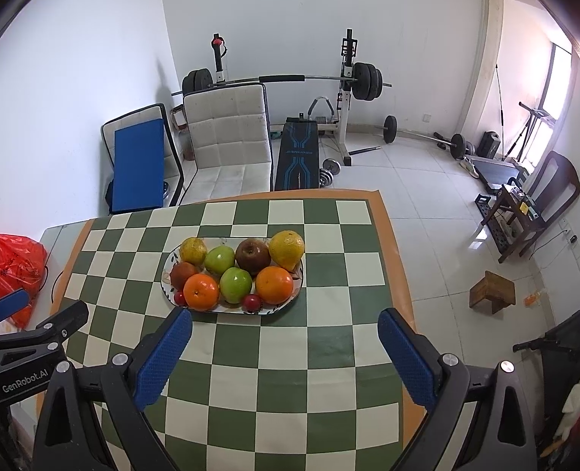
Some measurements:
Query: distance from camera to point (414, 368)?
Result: Around 7.2 centimetres
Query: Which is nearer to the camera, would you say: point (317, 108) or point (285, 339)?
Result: Point (285, 339)
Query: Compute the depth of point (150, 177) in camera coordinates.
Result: Around 95.1 centimetres
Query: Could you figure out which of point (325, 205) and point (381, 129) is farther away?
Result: Point (381, 129)
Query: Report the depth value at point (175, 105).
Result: Around 174.1 centimetres
